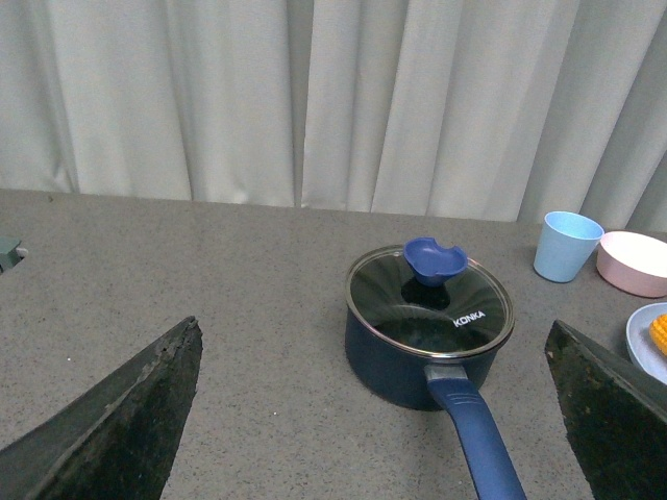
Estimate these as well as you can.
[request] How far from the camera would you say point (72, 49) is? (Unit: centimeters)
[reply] 60.8
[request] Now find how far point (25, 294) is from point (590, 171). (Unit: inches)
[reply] 33.8
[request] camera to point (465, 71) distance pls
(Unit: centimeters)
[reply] 61.9
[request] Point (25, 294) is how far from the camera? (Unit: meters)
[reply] 0.513
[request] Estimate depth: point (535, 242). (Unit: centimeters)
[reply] 69.8
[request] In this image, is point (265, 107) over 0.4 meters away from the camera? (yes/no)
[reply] Yes.
